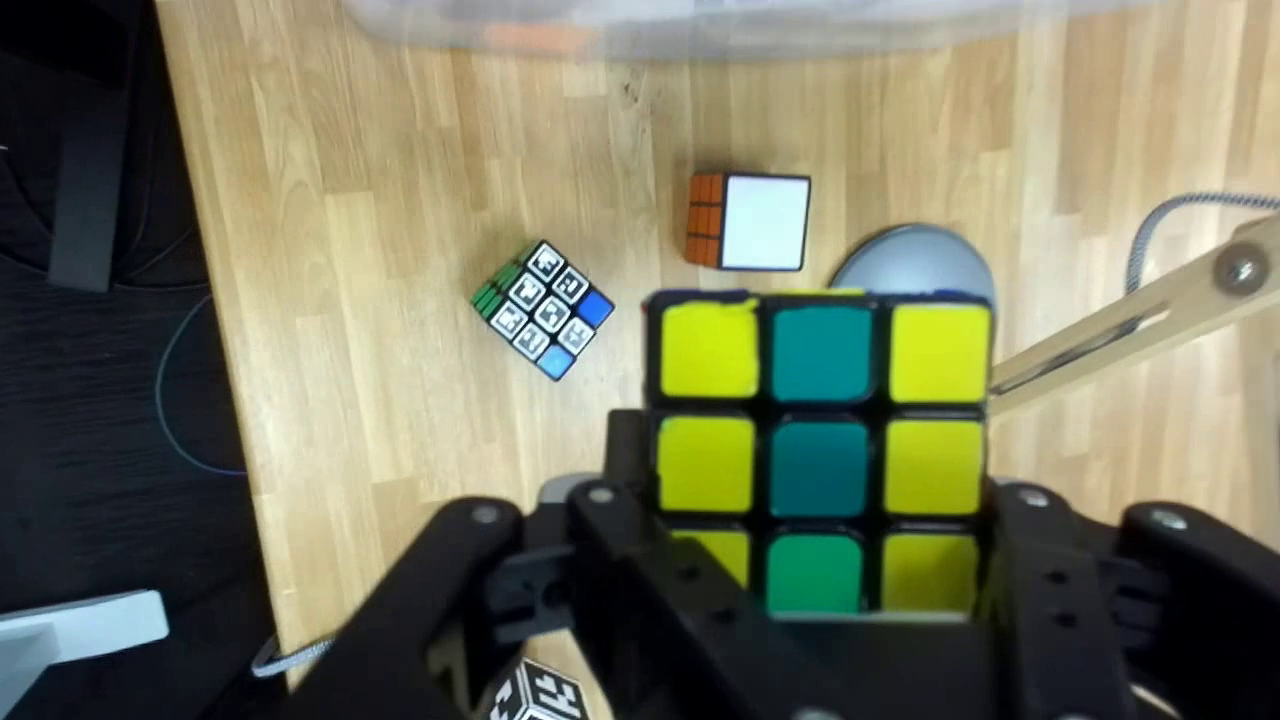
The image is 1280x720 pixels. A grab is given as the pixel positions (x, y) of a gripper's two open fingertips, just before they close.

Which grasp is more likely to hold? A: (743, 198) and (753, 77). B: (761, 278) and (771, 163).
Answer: B

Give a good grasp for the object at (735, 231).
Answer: [[735, 283], [750, 157]]

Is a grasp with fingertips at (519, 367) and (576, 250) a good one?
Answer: Yes

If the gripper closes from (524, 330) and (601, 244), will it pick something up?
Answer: No

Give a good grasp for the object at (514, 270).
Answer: [[489, 257], [591, 349]]

